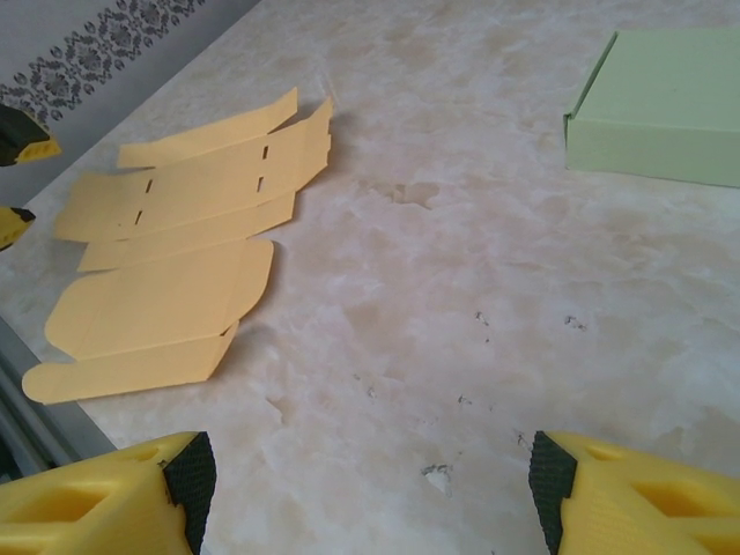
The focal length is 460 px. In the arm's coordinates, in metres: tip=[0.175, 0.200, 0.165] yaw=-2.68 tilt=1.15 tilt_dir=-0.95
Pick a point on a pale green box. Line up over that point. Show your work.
Pale green box: pixel (653, 112)
Going straight down, the gripper lands: below the picture
Offset right in the picture ≈ 0.147 m
Offset up in the picture ≈ 0.226 m
Picture right, in the arm's axes = (cos(yaw), sin(yaw)) = (cos(-2.68), sin(-2.68)) = (-0.895, -0.445)
Picture up, in the arm's axes = (-sin(yaw), cos(yaw)) = (0.445, -0.895)
Move = offset right · picture right + offset up · picture up = 0.147 · (-0.895, -0.445) + 0.226 · (0.445, -0.895) = (-0.031, -0.268) m
Goal = tip + move = (0.175, 0.200) + (-0.031, -0.268) = (0.144, -0.068) m
Distance to move = √((-0.031)² + (-0.268)²) = 0.270 m
Lined up before the move (within 0.02 m)? 0.270 ≥ 0.02, so no
